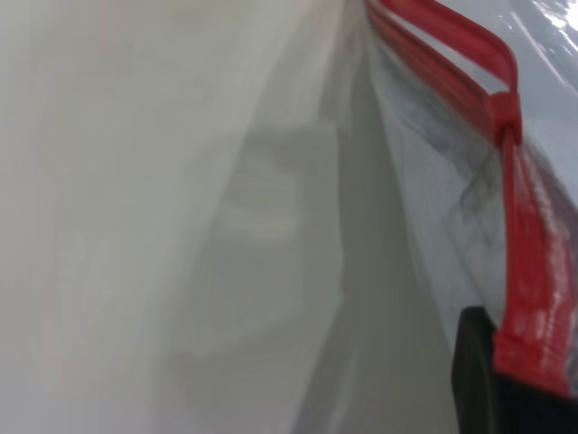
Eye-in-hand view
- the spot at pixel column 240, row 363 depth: 18 centimeters
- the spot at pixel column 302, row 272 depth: 20 centimeters
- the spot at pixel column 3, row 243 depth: 19 centimeters
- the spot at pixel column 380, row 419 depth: 18 centimeters
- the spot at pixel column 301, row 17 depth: 26 centimeters
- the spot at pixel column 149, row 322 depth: 18 centimeters
